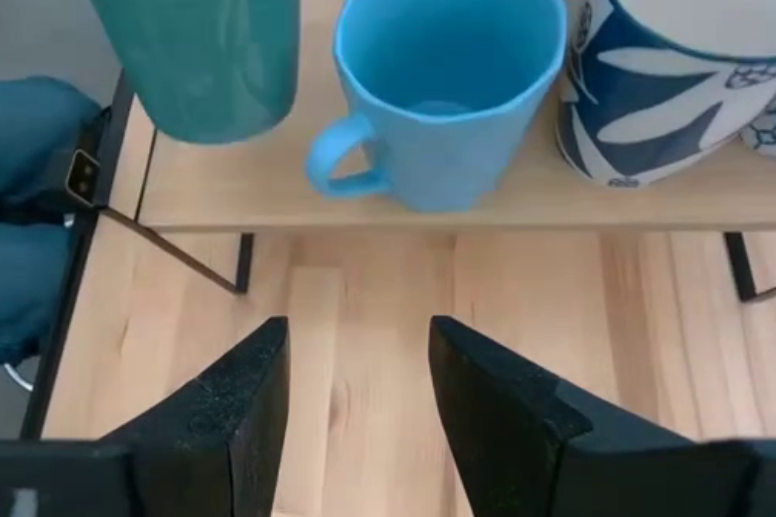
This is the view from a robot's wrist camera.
Move the jaws to point at the blue-and-white patterned mug @ <693, 43>: how far each way in cm?

11.9 cm to the right, 6.2 cm up

Compute the up-down displacement of the handle @ <350, 130> from the gripper's pointing axis in the gripper frame. (Unit: cm)

2.9 cm up

The gripper tips — how far from the blue mug @ <450, 36> in cm?

About 19.7 cm

Is the blue-and-white patterned mug @ <693, 43> still farther away than 4 cm along the line the tool tip is pointing? Return a boolean.

True

